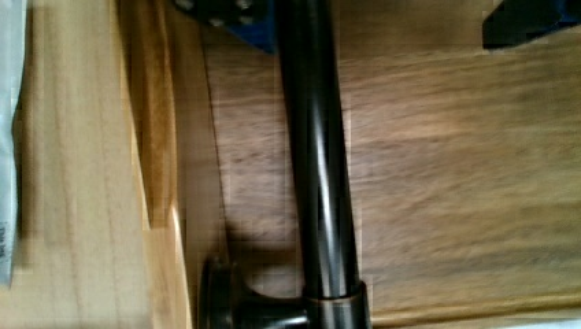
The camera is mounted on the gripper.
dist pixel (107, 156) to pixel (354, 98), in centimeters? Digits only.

13.5

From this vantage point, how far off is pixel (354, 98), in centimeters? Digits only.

22.5

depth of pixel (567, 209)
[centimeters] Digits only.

23.2

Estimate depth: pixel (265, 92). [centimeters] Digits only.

22.5

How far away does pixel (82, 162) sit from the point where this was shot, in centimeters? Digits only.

22.7

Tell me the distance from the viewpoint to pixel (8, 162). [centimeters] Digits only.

22.4

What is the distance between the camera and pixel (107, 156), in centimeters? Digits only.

22.6

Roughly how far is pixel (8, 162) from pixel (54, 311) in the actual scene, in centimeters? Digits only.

8.5

